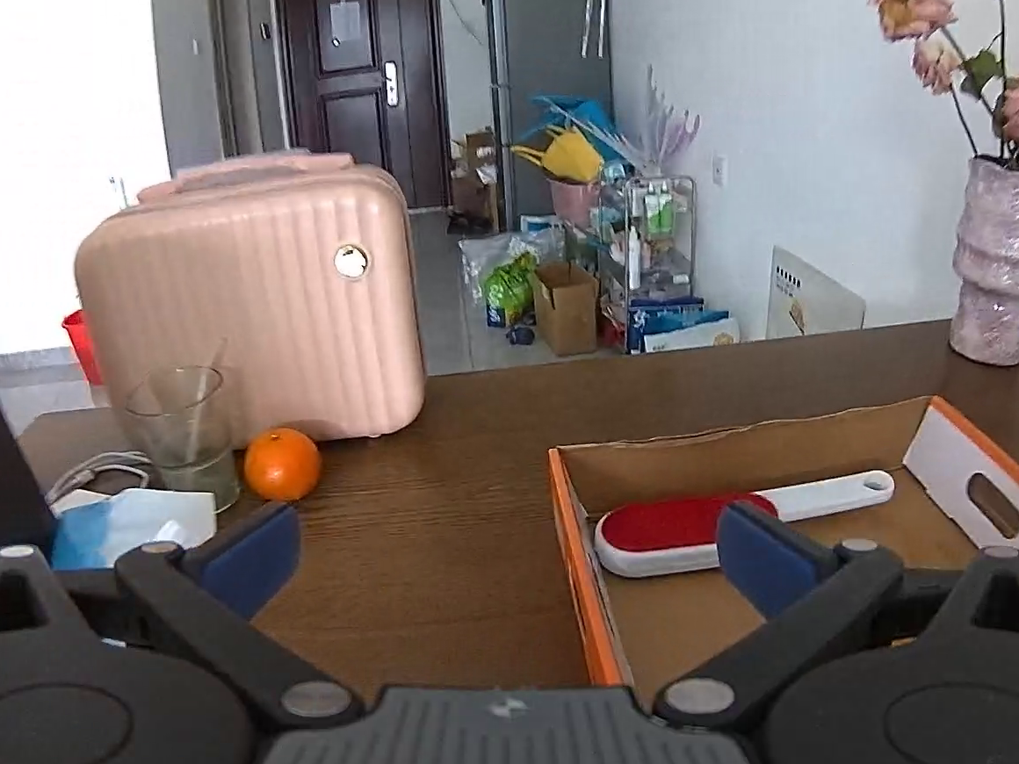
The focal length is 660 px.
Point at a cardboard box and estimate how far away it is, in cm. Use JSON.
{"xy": [566, 292], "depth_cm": 239.5}
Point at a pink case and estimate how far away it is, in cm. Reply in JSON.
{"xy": [287, 269], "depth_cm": 50.3}
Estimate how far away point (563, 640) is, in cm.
37.2
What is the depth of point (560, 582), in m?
0.419
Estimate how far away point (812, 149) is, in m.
1.398
